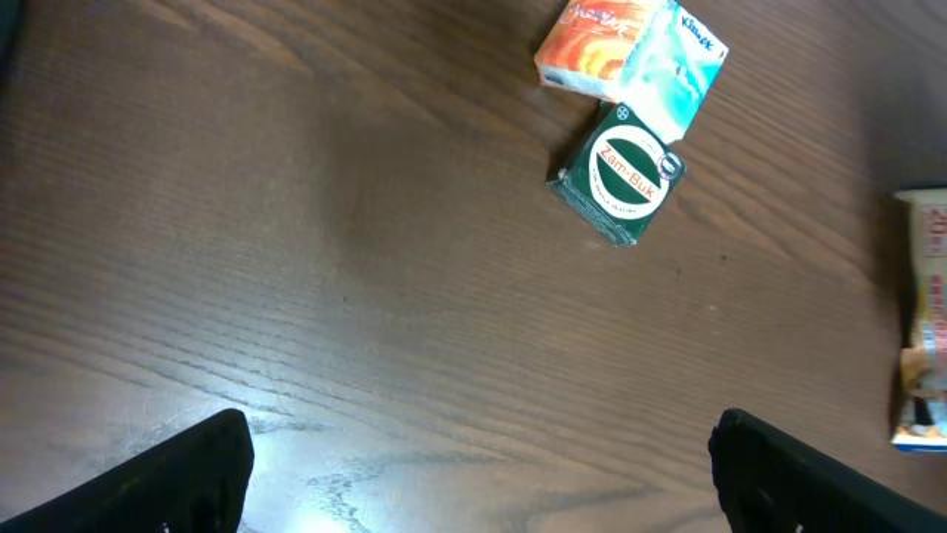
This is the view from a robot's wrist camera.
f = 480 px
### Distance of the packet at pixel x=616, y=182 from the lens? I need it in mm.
284mm

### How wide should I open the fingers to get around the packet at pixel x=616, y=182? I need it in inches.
2.4in

